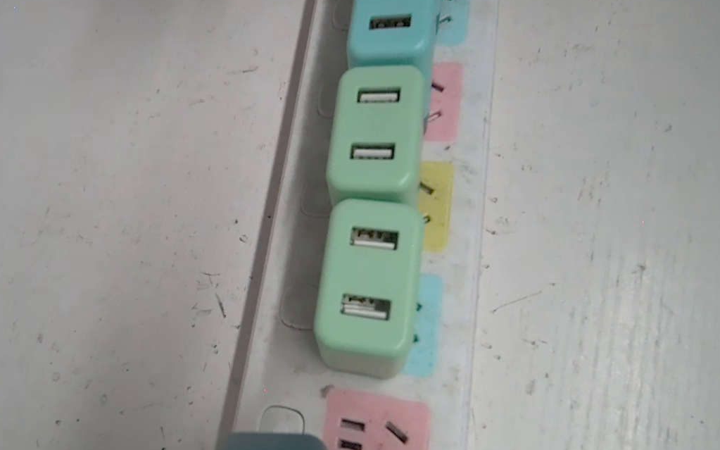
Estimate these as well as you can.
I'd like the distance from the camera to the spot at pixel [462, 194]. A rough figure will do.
roughly 19 centimetres
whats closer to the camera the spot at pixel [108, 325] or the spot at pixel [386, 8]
the spot at pixel [386, 8]
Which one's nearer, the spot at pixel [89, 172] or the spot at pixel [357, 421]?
the spot at pixel [357, 421]
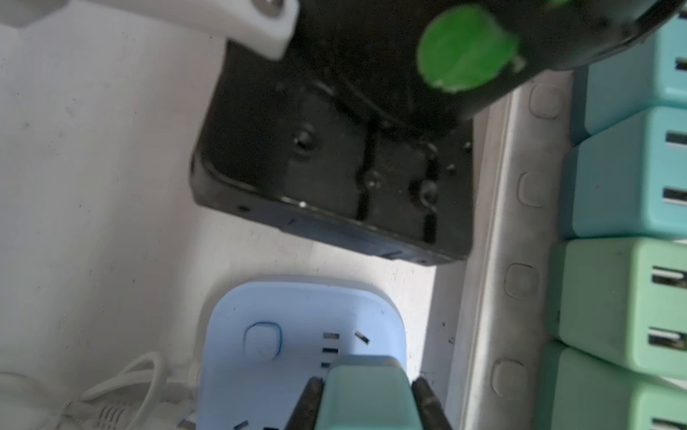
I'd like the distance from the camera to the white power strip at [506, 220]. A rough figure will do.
roughly 14 centimetres
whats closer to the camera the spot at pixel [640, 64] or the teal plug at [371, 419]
the teal plug at [371, 419]
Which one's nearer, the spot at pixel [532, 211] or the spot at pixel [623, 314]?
the spot at pixel [623, 314]
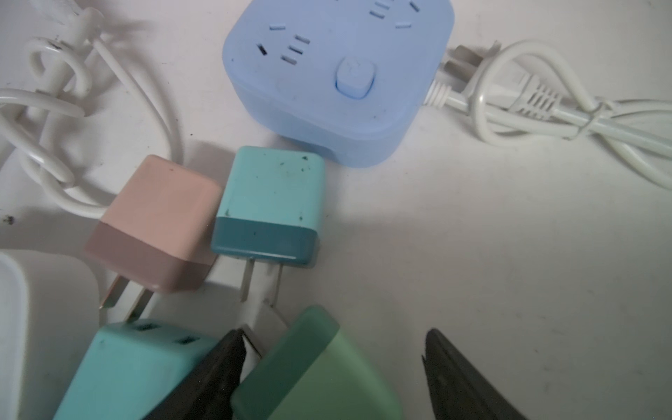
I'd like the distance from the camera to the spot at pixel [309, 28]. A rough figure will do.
roughly 11 centimetres
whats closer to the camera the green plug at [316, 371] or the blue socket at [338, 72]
the green plug
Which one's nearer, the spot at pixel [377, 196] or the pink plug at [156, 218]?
the pink plug at [156, 218]
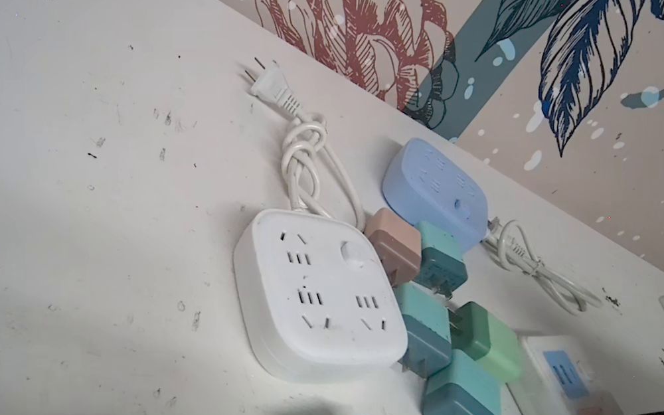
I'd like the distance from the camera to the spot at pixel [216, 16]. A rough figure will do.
roughly 46 centimetres
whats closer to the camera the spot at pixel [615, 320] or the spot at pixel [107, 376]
the spot at pixel [107, 376]
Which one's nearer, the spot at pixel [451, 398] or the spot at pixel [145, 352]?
the spot at pixel [145, 352]
